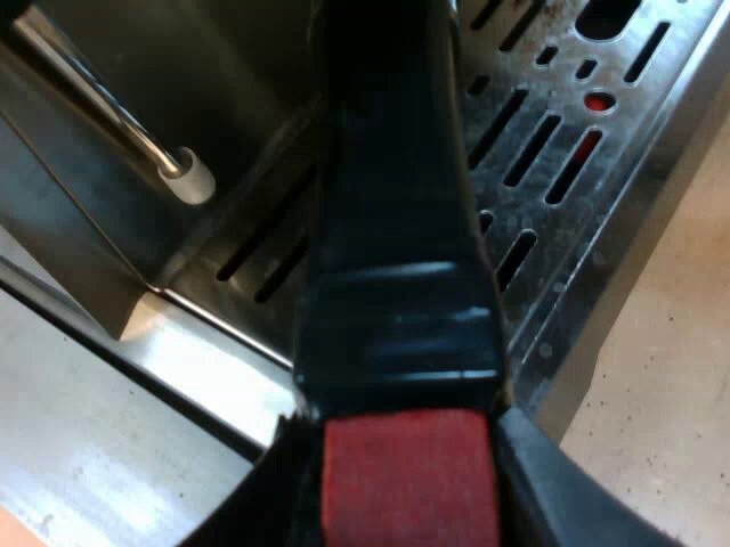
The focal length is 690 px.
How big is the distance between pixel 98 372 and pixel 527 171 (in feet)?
0.51

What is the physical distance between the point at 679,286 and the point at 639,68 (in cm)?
8.4

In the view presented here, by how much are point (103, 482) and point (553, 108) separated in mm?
194

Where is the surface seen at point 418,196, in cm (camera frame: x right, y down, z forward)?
(0.6, -1.3, 9.7)

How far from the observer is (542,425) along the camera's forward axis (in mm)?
205

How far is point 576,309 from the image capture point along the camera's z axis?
0.21m

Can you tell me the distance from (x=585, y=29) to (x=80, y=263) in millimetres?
204

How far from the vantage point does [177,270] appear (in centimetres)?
23.1

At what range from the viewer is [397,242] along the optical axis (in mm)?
92

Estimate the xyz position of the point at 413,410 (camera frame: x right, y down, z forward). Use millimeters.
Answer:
(5, 15, 84)

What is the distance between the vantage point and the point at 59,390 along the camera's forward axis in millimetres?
219

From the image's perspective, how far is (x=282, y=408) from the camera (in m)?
0.21

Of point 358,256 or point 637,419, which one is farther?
point 637,419

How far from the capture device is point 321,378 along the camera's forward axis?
0.08m

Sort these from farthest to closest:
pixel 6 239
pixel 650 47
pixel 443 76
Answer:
1. pixel 650 47
2. pixel 6 239
3. pixel 443 76

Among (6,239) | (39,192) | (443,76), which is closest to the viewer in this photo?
(443,76)

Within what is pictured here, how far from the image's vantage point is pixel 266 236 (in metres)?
0.23

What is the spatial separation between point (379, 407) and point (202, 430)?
0.452 ft

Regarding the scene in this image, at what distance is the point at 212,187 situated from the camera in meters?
0.22

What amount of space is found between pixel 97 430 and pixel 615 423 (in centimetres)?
17.4

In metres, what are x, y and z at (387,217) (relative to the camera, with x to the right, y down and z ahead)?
(0.002, -0.010, 0.095)

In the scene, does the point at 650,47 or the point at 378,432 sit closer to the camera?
the point at 378,432

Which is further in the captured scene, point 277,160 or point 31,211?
point 277,160
